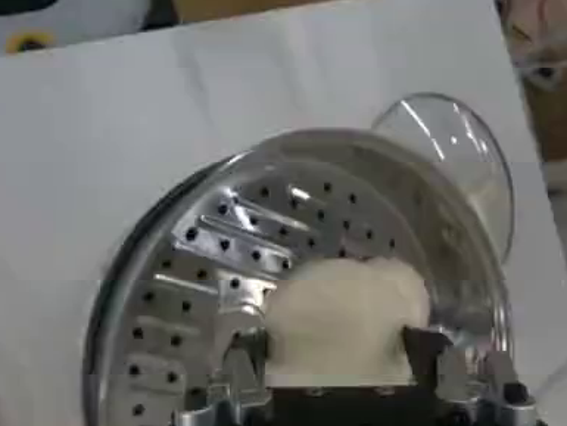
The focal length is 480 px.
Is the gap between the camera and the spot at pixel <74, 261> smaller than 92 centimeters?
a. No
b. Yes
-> b
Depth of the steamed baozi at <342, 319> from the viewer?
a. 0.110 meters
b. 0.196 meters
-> b
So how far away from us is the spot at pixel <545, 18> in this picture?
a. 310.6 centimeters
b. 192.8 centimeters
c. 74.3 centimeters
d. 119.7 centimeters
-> b
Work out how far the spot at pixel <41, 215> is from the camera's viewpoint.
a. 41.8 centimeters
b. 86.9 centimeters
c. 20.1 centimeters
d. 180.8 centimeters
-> a
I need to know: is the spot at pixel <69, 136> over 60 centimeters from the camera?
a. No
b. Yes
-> a
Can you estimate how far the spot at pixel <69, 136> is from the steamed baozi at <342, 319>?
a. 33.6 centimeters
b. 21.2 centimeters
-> a
